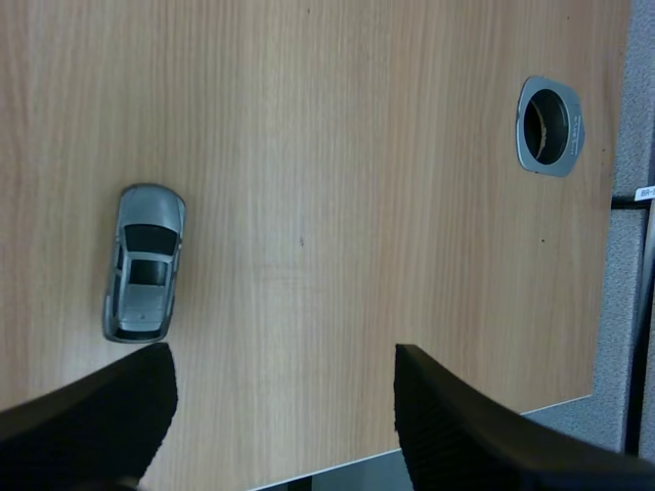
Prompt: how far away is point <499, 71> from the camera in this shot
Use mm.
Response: 269 millimeters

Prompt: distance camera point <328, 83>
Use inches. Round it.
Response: 8 inches

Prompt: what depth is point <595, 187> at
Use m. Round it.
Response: 0.33 meters

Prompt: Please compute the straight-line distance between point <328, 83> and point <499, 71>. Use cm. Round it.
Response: 14 centimeters

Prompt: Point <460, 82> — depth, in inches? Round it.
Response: 10 inches

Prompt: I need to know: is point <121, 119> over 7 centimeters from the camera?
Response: yes

